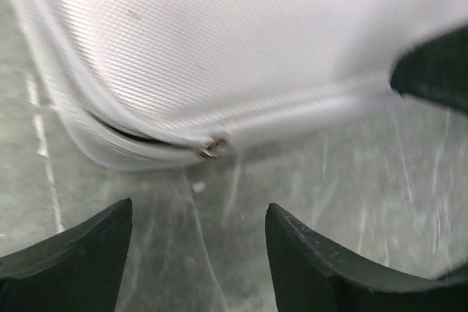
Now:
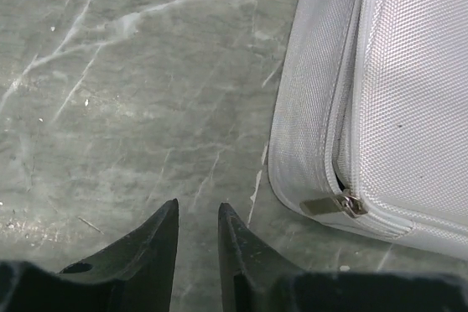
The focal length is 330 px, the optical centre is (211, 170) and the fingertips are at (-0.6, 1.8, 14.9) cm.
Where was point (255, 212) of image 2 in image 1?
[56, 167]
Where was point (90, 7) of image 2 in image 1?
out of view
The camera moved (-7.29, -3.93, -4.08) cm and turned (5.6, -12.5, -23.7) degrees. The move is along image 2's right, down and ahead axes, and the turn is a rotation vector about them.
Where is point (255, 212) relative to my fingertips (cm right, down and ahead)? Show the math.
In image 1: (56, 167)
Lens distortion: small
Without the rotation = (56, 167) rotated by (-5.6, 12.5, 23.7) degrees = (142, 154)
Disparity in x = 142 - 255 = -113 px
Pixels from centre = 142 - 211 = -69 px
Depth = (focal length · move right - pixels from centre · move ahead) / disparity = (330 · (-7.29) - (-69) · (-4.08)) / (-113) = (-2405.7 - 281.52) / (-113) = -2687.22 / (-113) = 23.8 cm
Right of the camera = (x - centre x) · depth / focal length = (255 - 211) · 23.8 / 330 = 3.2 cm
Down from the camera = (y - centre y) · depth / focal length = (212 - 170) · 23.8 / 330 = 3.0 cm
From the fingertips = (right, down, depth) - fingertips = (3.2, 3.0, 23.8) - (-0.6, 1.8, 14.9) = (3.8, 1.2, 8.9) cm
Between the fingers? no
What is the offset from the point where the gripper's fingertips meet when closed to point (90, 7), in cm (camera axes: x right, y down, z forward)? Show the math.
In image 1: out of view, so can't triangulate
Depth by eye ≈ 20.9 cm
Right of the camera ≈ -7.8 cm
Down from the camera ≈ -10.5 cm
From the fingertips = (right, down, depth) - fingertips = (-7.8, -10.5, 20.9) - (-0.6, 1.8, 14.9) = (-7.2, -12.3, 6.0) cm
Between the fingers? no
